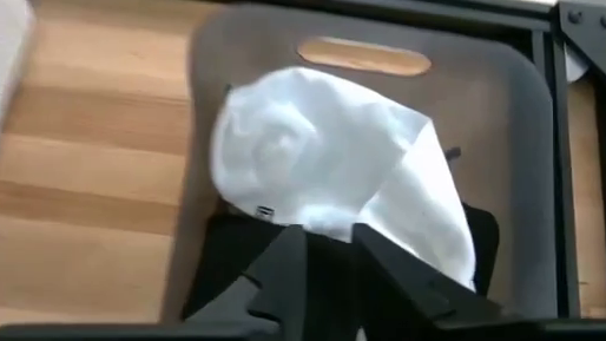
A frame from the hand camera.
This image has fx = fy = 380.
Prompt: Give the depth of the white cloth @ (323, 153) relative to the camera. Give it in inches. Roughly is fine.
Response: ~7 inches

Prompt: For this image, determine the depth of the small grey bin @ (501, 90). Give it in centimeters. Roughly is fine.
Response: ~22 centimeters

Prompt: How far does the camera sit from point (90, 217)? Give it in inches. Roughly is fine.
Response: ~8 inches

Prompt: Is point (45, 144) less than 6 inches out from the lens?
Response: Nope

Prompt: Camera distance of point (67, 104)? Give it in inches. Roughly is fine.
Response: ~8 inches

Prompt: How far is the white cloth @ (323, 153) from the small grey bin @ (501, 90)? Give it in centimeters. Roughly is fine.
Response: ~12 centimeters

